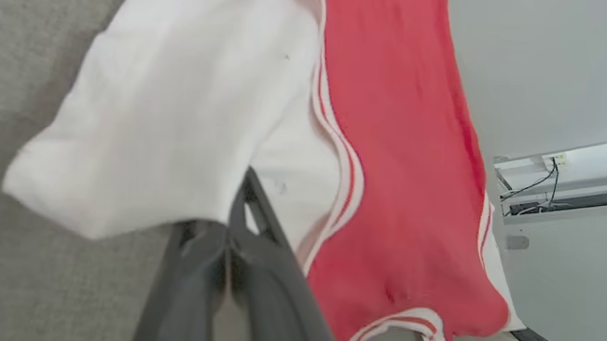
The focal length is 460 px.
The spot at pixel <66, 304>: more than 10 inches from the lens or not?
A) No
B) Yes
A
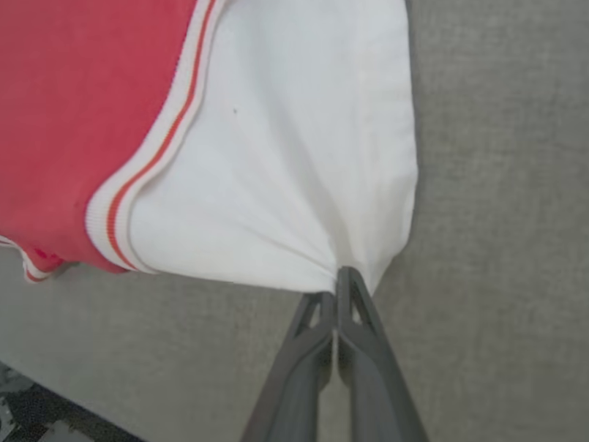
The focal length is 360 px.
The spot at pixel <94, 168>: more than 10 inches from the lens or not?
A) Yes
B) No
B
